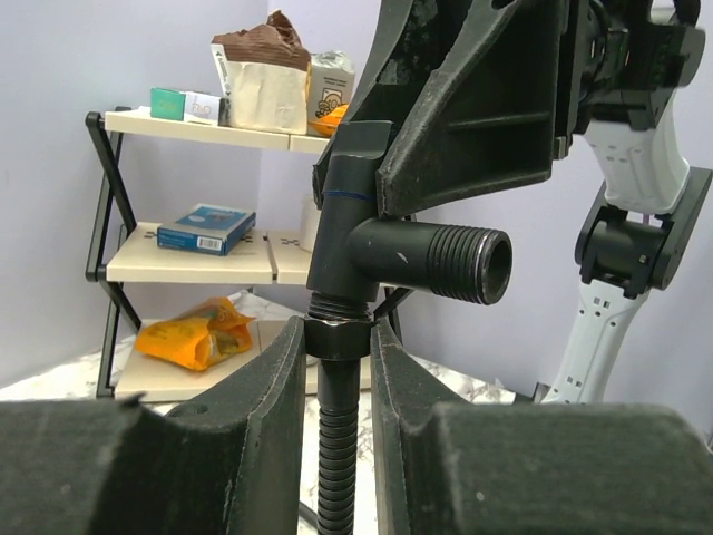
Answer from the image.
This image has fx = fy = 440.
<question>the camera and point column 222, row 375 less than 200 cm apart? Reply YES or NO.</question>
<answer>YES</answer>
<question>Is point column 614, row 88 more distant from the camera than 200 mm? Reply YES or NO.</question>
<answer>YES</answer>
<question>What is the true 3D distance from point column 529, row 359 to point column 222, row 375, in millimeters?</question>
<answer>601</answer>
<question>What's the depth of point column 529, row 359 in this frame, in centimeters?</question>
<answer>89.0</answer>
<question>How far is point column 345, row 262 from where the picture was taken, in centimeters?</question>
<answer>13.3</answer>
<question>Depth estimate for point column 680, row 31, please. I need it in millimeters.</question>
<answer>236</answer>
